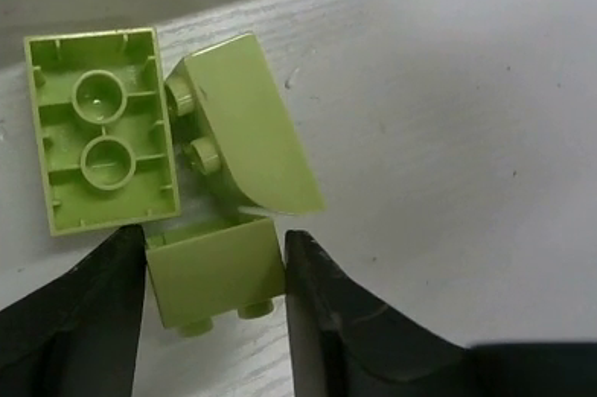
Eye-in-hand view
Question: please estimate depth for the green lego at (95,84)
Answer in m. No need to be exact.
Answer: The green lego at (95,84) appears at a camera distance of 0.14 m.

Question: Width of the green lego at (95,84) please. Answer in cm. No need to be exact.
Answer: Side to side, the width of the green lego at (95,84) is about 3 cm.

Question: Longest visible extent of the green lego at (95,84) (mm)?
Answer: Along its longest axis, the green lego at (95,84) measures 46 mm.

